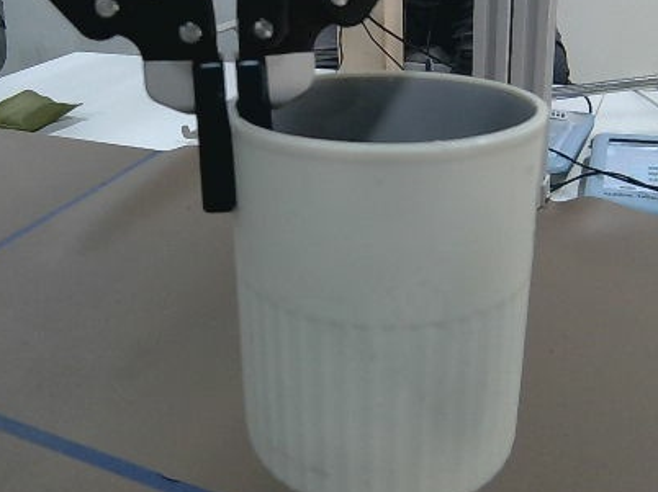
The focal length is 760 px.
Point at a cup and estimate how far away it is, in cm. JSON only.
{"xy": [388, 193], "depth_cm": 15.9}
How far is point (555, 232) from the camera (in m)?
0.62
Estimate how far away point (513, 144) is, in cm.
16.8
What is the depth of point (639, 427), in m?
0.42
